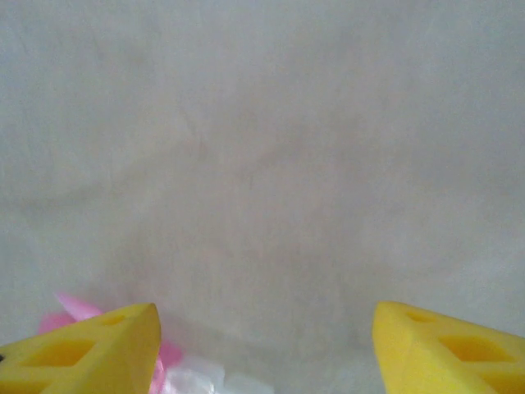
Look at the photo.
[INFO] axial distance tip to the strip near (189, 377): 0.042 meters
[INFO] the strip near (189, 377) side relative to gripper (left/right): left
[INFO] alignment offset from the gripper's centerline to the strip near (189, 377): left: 0.038 meters / down: 0.087 meters
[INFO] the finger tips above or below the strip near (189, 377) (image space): above
